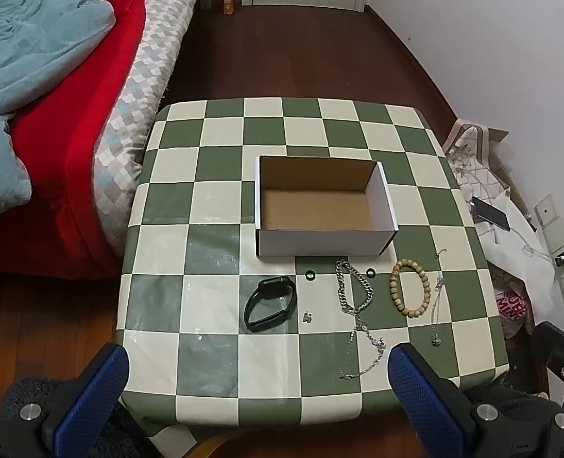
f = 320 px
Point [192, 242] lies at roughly 0.437 m from the camera.
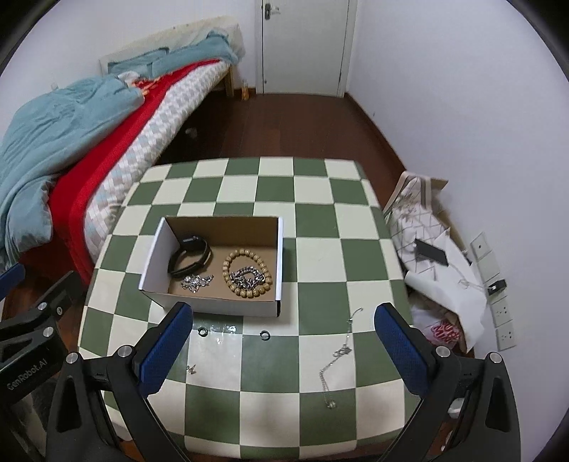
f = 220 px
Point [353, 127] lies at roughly 1.547 m from the camera.
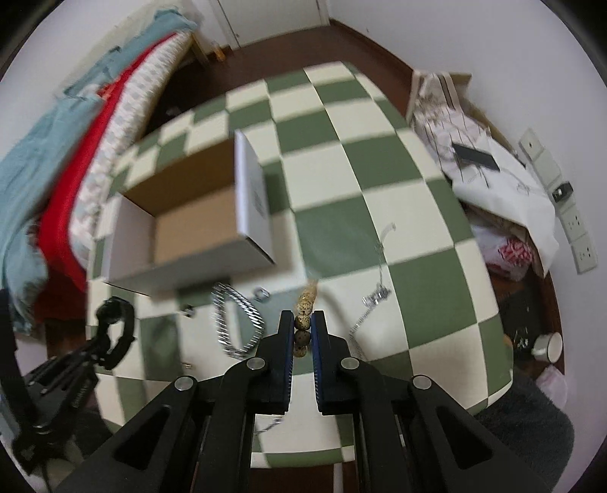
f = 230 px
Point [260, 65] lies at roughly 1.193 m from the camera.
